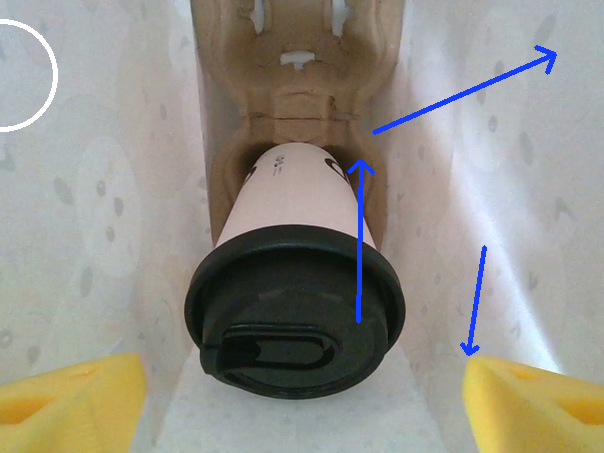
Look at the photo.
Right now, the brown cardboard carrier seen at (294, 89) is 172mm from the gripper tips.
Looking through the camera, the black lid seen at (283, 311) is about 130mm away.
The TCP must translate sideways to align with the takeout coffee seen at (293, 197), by 5mm to the left.
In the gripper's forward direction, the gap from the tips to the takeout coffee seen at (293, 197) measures 80mm.
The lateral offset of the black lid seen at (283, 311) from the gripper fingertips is 7mm to the left.
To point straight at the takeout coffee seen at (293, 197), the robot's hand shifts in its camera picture up.
